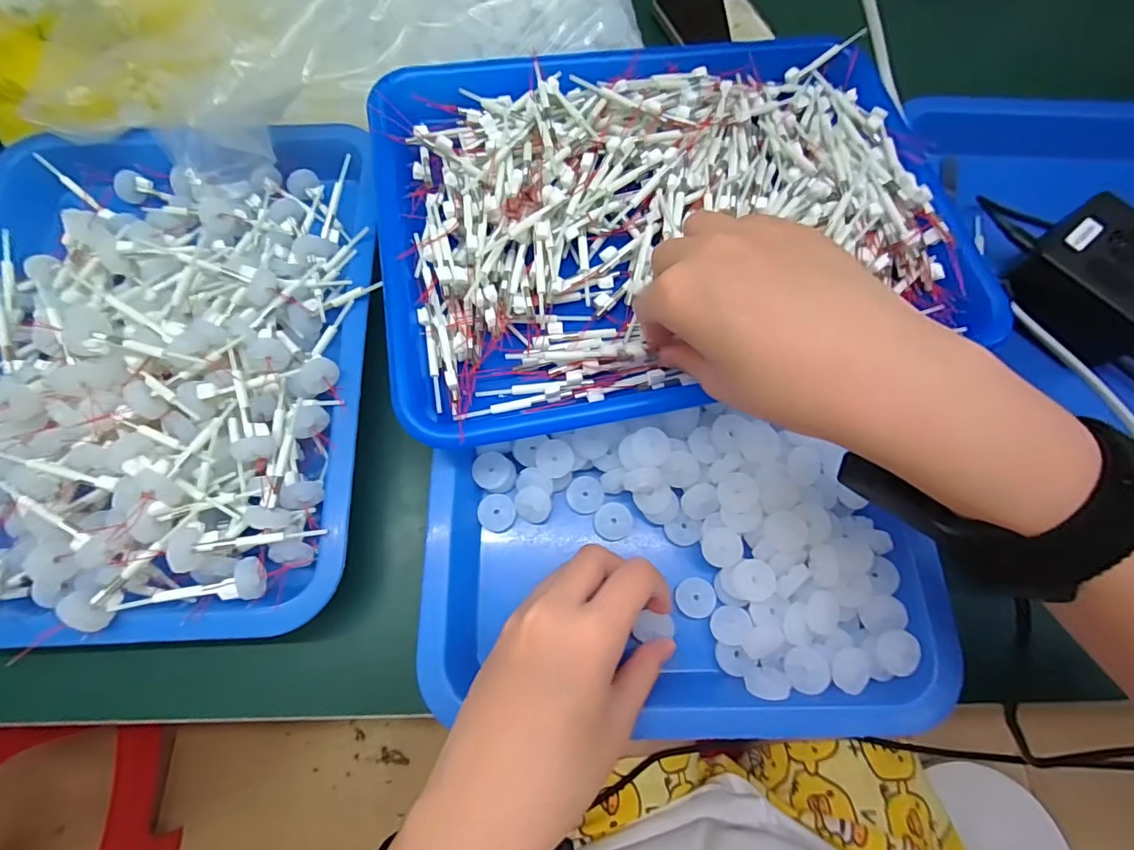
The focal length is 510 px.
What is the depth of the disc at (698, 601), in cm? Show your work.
Edges: (674, 598), (716, 598)
Physical span ≈ 2.3 cm
Span in the image = 716 − 674 = 42 px
Distance = focal length × physical span / span in the image = 510 × 2.3 / 42 = 27.9 cm
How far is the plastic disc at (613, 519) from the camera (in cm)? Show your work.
Edges: (593, 522), (634, 522)
Physical span ≈ 2.3 cm
Span in the image = 634 − 593 = 41 px
Distance = focal length × physical span / span in the image = 510 × 2.3 / 41 = 28.6 cm
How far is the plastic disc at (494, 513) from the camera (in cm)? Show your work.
Edges: (476, 513), (516, 513)
Physical span ≈ 2.3 cm
Span in the image = 516 − 476 = 40 px
Distance = focal length × physical span / span in the image = 510 × 2.3 / 40 = 29.3 cm
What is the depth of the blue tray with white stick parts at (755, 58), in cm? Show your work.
Edges: (387, 372), (1007, 295)
Physical span ≈ 37.9 cm
Span in the image = √((1007 − 387)² + (372 − 295)²) = 625 px
Distance = focal length × physical span / span in the image = 510 × 37.9 / 625 = 30.9 cm
